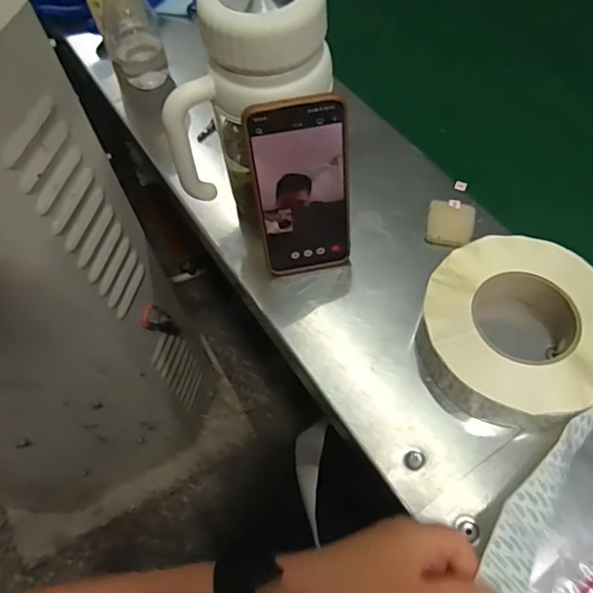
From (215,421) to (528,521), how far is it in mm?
823

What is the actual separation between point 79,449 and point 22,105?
0.598 metres

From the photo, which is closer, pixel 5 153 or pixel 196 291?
pixel 5 153

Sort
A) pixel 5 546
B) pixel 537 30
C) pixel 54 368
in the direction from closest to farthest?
pixel 54 368 → pixel 537 30 → pixel 5 546

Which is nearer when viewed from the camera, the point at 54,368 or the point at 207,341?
the point at 54,368

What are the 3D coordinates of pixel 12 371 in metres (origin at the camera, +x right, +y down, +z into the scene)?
(-0.334, 0.089, 0.596)

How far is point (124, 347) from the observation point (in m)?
0.693

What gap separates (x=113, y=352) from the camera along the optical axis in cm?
68.4

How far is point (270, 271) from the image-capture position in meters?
0.464

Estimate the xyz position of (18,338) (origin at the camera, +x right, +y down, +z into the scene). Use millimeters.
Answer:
(-309, 46, 560)

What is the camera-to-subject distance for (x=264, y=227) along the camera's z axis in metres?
0.430

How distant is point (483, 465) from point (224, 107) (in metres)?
0.335

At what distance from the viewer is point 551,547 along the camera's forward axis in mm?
346

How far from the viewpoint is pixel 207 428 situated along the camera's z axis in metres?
1.069

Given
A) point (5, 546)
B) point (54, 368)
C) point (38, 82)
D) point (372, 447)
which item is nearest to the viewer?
point (372, 447)

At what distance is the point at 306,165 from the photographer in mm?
394

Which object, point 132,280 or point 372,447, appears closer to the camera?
point 372,447

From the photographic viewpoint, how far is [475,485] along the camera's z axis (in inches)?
14.72

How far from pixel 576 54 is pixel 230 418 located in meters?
0.908

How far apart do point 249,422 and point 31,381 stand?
54.9cm

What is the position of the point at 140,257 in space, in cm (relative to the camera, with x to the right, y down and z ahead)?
(-20.7, -5.1, 67.2)

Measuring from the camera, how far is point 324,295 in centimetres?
46.7

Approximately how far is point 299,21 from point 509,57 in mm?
625
